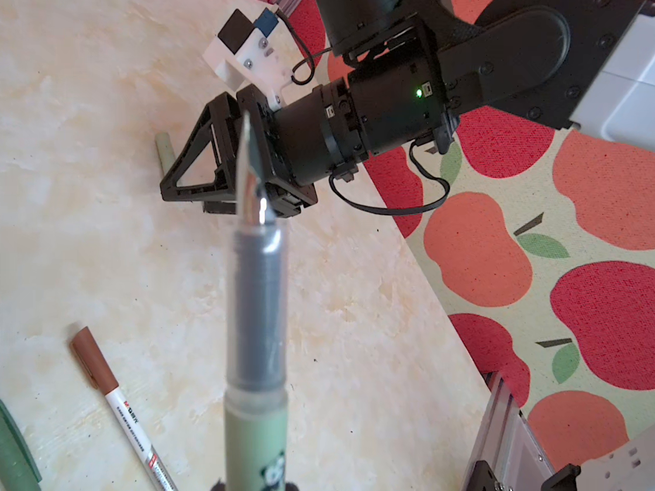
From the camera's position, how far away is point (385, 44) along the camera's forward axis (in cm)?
26.6

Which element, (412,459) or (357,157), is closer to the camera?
(357,157)

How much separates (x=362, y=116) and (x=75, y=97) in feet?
0.784

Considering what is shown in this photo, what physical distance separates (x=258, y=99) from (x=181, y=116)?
167 mm

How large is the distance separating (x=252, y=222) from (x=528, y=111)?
0.228 m

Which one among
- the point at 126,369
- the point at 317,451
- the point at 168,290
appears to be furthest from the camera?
the point at 317,451

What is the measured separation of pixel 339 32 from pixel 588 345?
618 mm

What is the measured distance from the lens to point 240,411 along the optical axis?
0.211 ft

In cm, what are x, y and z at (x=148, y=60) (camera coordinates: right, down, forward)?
(-19.0, -18.2, 39.8)

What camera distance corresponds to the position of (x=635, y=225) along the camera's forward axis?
2.018ft

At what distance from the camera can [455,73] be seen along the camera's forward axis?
24.2 cm

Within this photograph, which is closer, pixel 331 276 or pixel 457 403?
pixel 331 276

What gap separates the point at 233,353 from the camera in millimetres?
64

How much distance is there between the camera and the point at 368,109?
27.0 cm

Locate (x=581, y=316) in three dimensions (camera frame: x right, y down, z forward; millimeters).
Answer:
(367, 103, 664)

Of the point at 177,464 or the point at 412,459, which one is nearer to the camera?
the point at 177,464

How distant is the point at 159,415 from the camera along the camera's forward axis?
0.813ft

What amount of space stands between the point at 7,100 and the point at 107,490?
26.7 centimetres

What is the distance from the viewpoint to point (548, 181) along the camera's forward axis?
2.121 feet

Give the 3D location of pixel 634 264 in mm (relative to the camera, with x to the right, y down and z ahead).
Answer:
(405, 29, 624)

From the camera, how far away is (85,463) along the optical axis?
20.1 cm

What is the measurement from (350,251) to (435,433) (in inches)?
9.23

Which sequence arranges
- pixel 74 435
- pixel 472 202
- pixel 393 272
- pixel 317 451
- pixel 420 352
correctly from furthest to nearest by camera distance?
pixel 472 202
pixel 393 272
pixel 420 352
pixel 317 451
pixel 74 435
